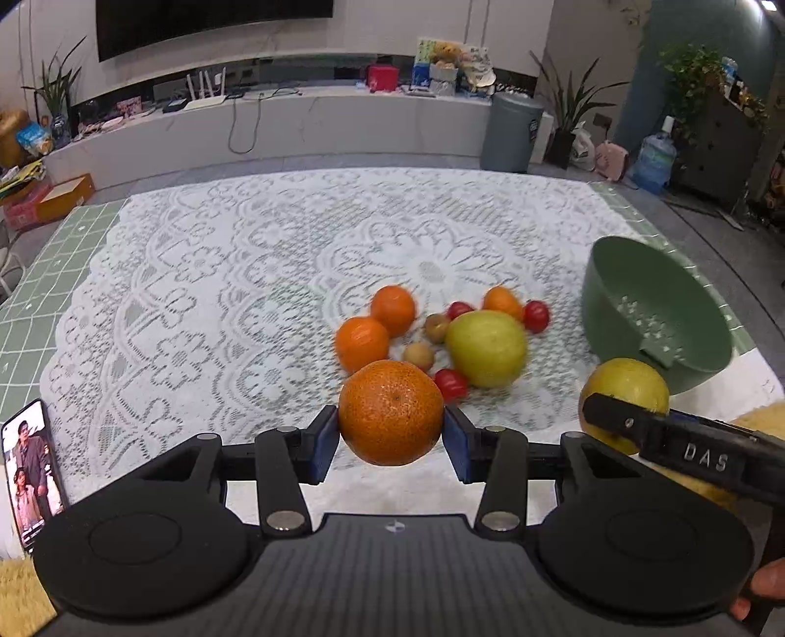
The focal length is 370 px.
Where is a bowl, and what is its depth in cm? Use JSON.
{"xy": [644, 308], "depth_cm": 39.1}
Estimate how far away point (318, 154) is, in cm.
160.4
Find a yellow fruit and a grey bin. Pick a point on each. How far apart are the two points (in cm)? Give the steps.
Yellow fruit: at (415, 350), depth ≈ 30.2 cm
Grey bin: at (513, 122), depth ≈ 143.4 cm
Difference in the image plane ≈ 110.3 cm
Depth difference = 143.4 - 30.2 = 113.2 cm
Distance = √(difference in the image plane² + depth difference²) = √(110.3² + 113.2²) = 158.1 cm
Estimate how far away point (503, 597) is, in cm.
4.1
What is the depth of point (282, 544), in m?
0.05
